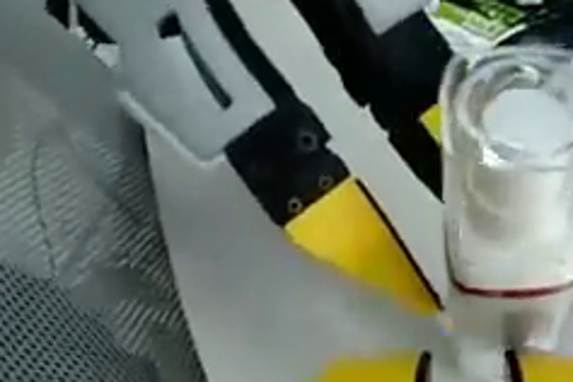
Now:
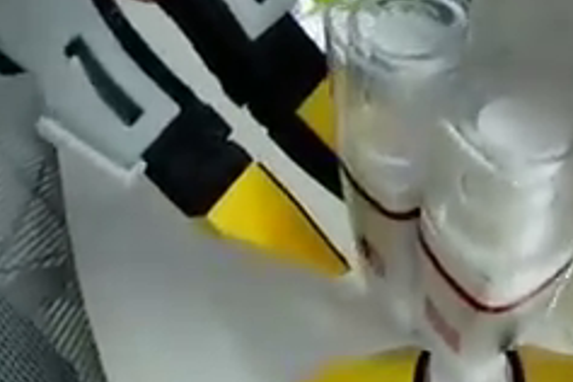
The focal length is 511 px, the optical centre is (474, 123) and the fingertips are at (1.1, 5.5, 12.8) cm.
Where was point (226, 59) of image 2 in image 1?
[349, 54]
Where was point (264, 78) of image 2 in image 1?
[389, 78]
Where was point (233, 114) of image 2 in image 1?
[343, 116]
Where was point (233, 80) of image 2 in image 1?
[355, 78]
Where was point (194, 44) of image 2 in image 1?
[316, 35]
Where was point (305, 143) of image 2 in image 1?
[424, 153]
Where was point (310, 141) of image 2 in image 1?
[429, 151]
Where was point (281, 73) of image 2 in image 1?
[407, 74]
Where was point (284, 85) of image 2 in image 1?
[409, 88]
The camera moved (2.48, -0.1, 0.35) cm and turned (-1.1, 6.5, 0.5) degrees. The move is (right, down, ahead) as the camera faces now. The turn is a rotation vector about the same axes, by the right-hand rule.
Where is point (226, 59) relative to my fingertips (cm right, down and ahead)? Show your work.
In image 1: (349, 54)
Lens distortion: too large to triangulate
Depth ~ 13.4 cm
Right of the camera ~ -7.1 cm
Down from the camera ~ -1.8 cm
Offset = (right, down, depth) - fingertips = (-7.1, -1.8, 13.4) - (1.1, 5.5, 12.8) = (-8.2, -7.3, 0.6) cm
Between the fingers? no
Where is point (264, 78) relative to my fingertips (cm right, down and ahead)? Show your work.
In image 1: (389, 78)
Lens distortion: too large to triangulate
Depth ~ 13.3 cm
Right of the camera ~ -5.8 cm
Down from the camera ~ -1.2 cm
Offset = (right, down, depth) - fingertips = (-5.8, -1.2, 13.3) - (1.1, 5.5, 12.8) = (-6.9, -6.7, 0.5) cm
Between the fingers? no
